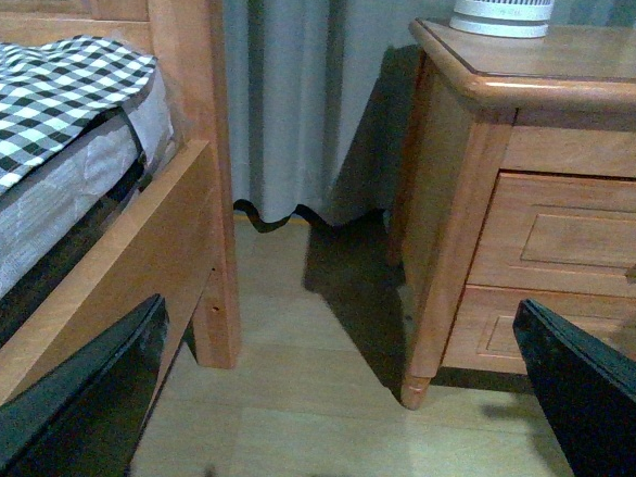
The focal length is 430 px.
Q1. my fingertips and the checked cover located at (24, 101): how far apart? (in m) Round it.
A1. The fingertips are 0.28 metres from the checked cover located at (24, 101).

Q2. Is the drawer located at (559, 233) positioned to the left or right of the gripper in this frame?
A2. That's right.

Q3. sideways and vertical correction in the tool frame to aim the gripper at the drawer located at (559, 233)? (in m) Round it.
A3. The sideways and vertical offset from the gripper's axis to the drawer located at (559, 233) is 0.26 metres to the right and 0.16 metres down.

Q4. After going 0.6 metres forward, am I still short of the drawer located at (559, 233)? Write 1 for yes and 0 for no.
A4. 0

